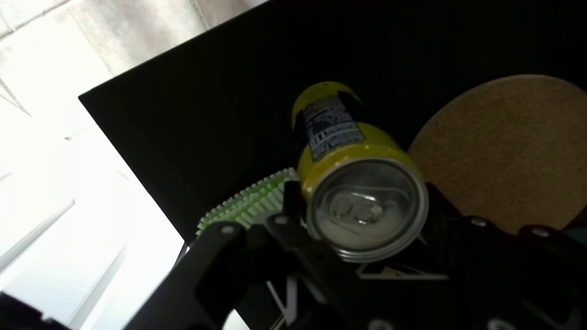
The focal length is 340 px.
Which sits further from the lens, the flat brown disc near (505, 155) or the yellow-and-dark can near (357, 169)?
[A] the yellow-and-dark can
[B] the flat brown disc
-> B
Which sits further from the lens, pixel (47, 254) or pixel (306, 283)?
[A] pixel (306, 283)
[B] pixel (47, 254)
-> B
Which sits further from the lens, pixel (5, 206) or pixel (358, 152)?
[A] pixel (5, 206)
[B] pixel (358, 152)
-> A
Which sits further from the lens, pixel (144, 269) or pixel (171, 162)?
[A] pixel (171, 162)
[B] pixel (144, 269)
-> B
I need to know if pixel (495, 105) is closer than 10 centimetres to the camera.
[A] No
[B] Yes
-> A
